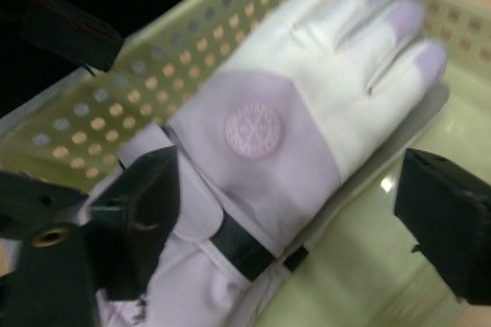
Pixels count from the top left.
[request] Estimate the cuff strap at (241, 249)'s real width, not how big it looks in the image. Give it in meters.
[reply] Approx. 0.015 meters
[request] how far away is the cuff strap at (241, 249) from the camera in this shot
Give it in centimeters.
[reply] Approx. 14.3 centimeters
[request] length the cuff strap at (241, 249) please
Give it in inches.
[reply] Approx. 1.1 inches
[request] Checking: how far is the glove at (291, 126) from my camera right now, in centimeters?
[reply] Approx. 16.2 centimeters
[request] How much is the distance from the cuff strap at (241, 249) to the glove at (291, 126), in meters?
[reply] Approx. 0.066 meters
